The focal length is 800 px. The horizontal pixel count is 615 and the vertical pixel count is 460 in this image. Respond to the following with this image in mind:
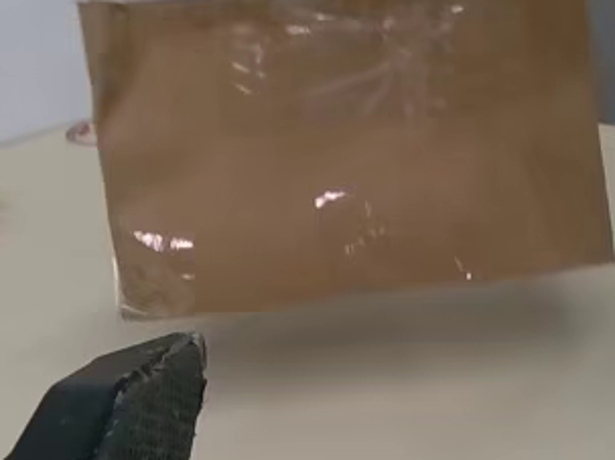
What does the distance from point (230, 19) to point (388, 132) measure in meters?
0.07

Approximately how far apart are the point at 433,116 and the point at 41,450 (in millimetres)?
264

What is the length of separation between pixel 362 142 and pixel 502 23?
73 millimetres

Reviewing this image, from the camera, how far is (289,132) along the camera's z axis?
0.32m

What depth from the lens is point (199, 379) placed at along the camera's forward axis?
0.10 metres

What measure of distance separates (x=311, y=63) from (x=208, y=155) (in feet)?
0.18

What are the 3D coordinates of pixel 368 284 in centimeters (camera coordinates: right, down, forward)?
(2.4, 2.2, 31.3)

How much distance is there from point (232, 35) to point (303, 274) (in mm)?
97

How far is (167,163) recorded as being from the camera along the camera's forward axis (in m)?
0.32

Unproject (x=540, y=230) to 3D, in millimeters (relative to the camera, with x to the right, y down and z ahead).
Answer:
(94, 0, 315)

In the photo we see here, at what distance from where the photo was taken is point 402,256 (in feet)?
1.03

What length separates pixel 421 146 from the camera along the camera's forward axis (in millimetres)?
316

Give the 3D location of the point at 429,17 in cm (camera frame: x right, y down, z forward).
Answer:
(4.8, -8.4, 31.7)

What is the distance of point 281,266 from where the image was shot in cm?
31.4

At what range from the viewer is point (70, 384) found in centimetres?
8.0

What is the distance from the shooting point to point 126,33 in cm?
32.0

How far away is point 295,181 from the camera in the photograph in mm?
317

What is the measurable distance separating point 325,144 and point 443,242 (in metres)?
0.06
